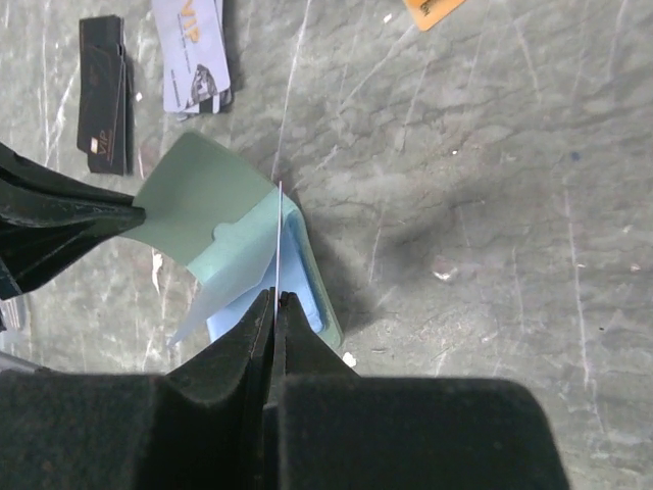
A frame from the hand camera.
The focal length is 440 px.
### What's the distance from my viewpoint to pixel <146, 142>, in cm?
32.7 cm

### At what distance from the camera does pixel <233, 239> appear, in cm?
28.5 cm

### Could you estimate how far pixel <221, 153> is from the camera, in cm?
24.1 cm

